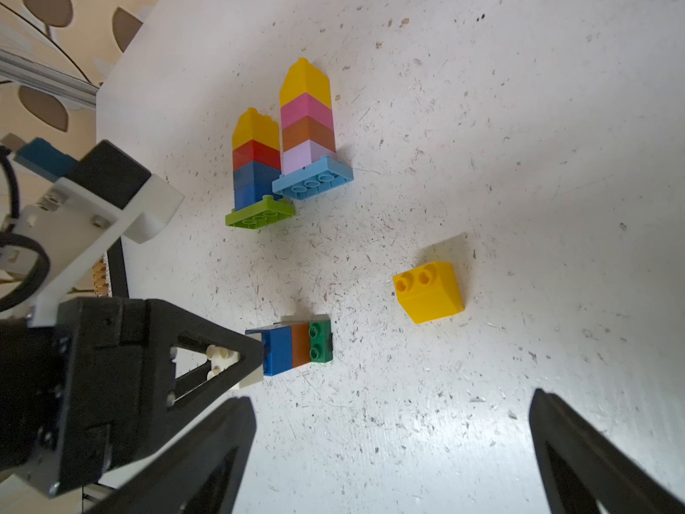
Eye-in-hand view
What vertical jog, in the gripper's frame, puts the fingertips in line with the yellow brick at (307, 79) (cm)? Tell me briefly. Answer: Shift 10.0cm up to line up.
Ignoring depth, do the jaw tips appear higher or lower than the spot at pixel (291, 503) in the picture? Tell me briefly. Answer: In the picture, the jaw tips appear higher than the spot at pixel (291, 503).
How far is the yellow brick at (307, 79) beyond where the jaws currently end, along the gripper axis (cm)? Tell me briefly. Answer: Roughly 21.2cm ahead of the tips.
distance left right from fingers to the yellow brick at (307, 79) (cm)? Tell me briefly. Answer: Roughly 6.8cm to the left for the yellow brick at (307, 79).
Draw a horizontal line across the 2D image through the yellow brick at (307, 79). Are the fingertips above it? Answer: No.
